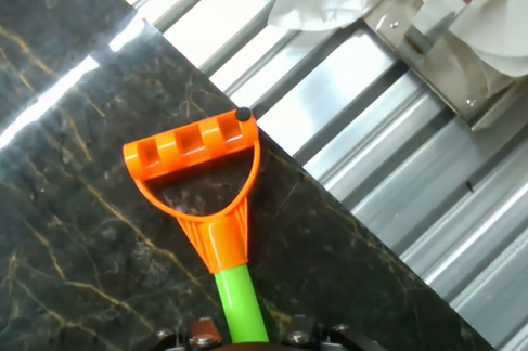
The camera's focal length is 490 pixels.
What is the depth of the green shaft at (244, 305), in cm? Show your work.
Actual size ~ 1.8 cm
Edges: (225, 311), (257, 302)
Size in pixels = sqrt((257 - 225)**2 + (311 - 302)**2) = 33 px
Depth = focal length * actual size / size in pixels = 490 * 1.8 / 33 = 26.7 cm
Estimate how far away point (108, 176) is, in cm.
29.6
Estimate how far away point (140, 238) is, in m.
0.292
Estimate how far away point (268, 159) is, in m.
0.296
